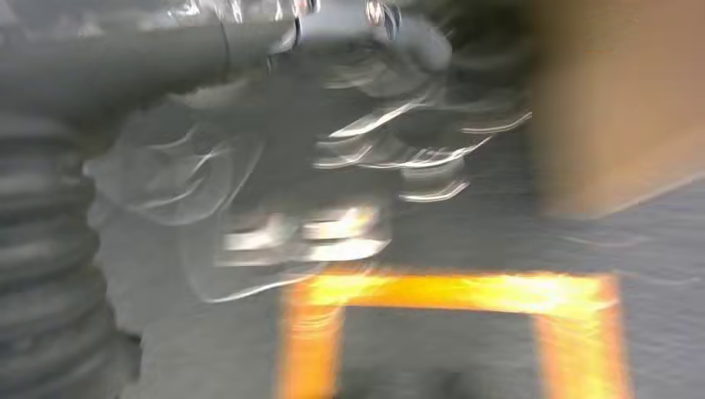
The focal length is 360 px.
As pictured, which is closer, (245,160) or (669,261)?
(669,261)

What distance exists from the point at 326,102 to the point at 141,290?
58.9 centimetres

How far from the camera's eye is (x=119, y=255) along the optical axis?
82.9 centimetres

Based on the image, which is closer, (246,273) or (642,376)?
(642,376)

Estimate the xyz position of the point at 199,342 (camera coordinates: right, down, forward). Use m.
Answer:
(-0.322, 0.307, 0.751)

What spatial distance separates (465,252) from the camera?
0.67 meters

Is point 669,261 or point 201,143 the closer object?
point 669,261

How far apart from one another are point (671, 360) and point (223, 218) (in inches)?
33.12

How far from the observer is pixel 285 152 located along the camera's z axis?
788mm

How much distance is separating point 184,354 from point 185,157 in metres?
0.43

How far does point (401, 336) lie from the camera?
65.6 cm

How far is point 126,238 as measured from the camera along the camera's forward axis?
2.731 feet

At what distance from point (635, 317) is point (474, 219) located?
297mm

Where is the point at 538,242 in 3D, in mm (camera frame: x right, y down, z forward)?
(334, 83, 642)

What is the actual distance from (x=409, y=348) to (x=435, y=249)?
185mm

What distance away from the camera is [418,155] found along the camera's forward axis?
2.354 ft

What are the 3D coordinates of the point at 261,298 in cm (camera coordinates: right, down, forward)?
(-18.8, 21.0, 73.5)

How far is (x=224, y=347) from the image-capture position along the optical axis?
73.7 centimetres

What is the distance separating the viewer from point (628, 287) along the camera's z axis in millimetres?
594

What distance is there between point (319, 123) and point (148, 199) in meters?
0.44

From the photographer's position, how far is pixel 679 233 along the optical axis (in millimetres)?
594
